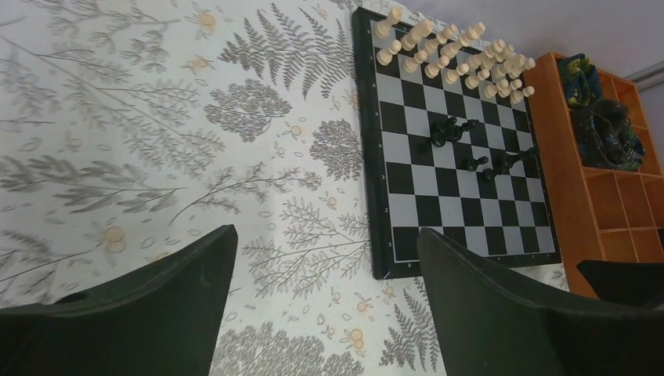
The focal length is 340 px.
<question>The board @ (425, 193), left or right of the fingertips, and how much? Answer in centimetres. Answer in a sentence.</question>
<answer>Seen from the wrist camera, the board is offset from the fingertips by 9.5 centimetres right.</answer>
<question>Check the distance from my fingertips to the black pawn @ (471, 164). Answer in centimetres. Answer in a sentence.</question>
<answer>The black pawn @ (471, 164) is located 28.3 centimetres from the end effector's fingertips.</answer>
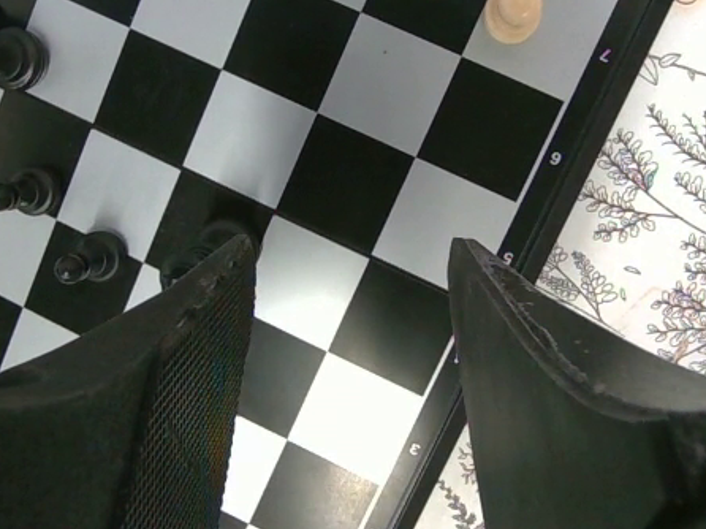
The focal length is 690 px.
<question>The board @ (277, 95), left or right of the fingertips, and how much? Answer in centimetres. Answer in a sentence.</question>
<answer>Seen from the wrist camera, the board is offset from the fingertips by 2.3 centimetres left.</answer>
<question>Check the distance from my fingertips to the black pawn @ (95, 257). Answer in centimetres. Answer in a sentence.</question>
<answer>The black pawn @ (95, 257) is located 9.7 centimetres from the end effector's fingertips.</answer>
